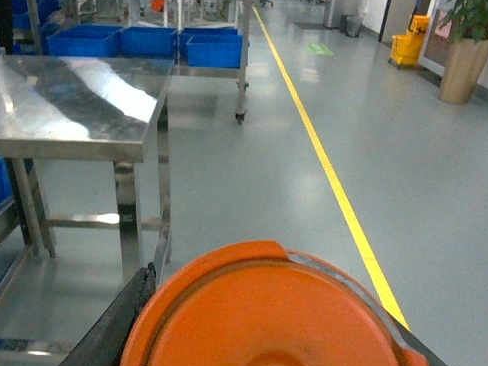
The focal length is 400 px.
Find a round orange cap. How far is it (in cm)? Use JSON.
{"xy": [273, 340], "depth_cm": 6.4}
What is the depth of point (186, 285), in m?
0.07
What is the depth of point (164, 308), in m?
0.07
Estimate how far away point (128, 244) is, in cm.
81.6
